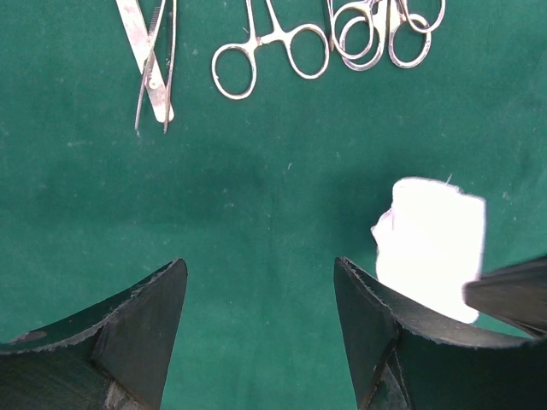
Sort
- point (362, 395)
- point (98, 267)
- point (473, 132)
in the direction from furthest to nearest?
1. point (473, 132)
2. point (98, 267)
3. point (362, 395)

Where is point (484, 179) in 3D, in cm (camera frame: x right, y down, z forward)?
(14.8, -2.0, 23.9)

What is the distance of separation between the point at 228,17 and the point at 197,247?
0.131 m

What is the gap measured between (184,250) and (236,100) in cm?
9.7

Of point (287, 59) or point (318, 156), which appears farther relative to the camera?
point (318, 156)

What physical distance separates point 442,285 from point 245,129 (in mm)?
138

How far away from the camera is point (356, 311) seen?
111 mm

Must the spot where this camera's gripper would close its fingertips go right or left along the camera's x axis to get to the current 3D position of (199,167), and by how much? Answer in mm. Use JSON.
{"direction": "left", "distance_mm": 38}

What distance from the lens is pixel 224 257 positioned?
21.6 cm

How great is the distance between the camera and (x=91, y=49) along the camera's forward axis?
160mm

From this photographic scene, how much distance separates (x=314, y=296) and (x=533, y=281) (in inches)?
5.38

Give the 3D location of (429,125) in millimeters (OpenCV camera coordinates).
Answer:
(97, -53, 213)

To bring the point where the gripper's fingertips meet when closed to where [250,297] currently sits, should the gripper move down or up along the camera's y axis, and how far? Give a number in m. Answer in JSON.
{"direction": "down", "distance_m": 0.038}

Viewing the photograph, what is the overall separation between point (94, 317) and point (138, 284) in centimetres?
2.6

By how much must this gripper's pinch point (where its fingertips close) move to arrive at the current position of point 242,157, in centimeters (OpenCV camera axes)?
(-1.3, -5.4, 4.7)

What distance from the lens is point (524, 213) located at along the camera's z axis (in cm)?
26.0

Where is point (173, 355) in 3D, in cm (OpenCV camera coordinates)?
(-7.5, 10.6, 23.6)

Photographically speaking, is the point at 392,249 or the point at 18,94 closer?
the point at 18,94

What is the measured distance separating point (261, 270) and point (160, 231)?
0.071 meters

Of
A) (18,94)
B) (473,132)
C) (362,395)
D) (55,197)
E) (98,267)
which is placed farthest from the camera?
(473,132)

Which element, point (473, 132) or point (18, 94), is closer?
point (18, 94)

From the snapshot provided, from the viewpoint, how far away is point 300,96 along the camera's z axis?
189 millimetres

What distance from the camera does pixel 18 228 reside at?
0.182m

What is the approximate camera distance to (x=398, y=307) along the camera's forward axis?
0.292ft

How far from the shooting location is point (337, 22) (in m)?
0.178

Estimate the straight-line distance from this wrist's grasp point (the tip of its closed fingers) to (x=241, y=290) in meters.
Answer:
0.088

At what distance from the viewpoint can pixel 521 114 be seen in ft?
0.740
